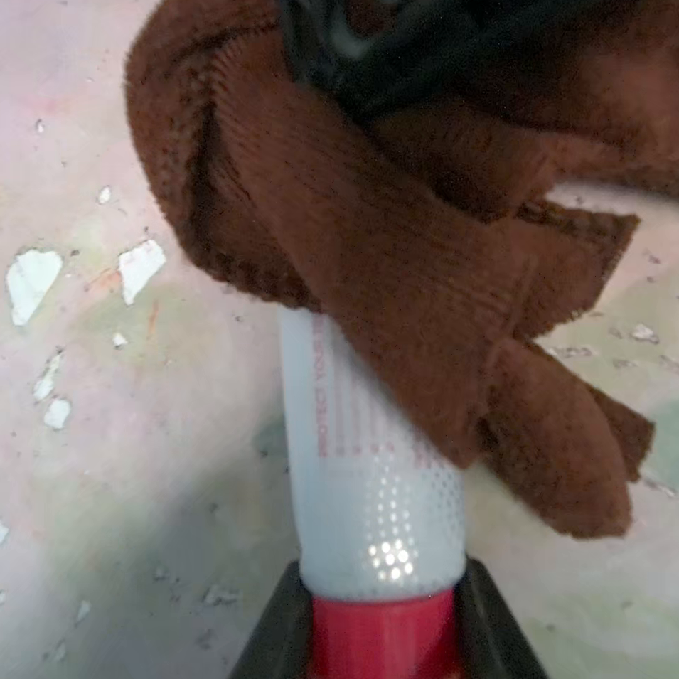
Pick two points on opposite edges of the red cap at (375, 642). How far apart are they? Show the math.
Actual span ≈ 2.4 cm
Edges: (311, 642), (457, 642)
Span in pixels = 457 − 311 = 146 px
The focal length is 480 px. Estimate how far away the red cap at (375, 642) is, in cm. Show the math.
Depth = focal length × actual span ÷ span in pixels = 480 × 2.4 ÷ 146 = 7.9 cm
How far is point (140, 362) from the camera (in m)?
0.120
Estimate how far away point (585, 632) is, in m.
0.090
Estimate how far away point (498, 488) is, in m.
0.097
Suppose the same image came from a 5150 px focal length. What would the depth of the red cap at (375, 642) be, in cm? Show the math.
Depth = focal length × actual span ÷ span in pixels = 5150 × 2.4 ÷ 146 = 84.7 cm
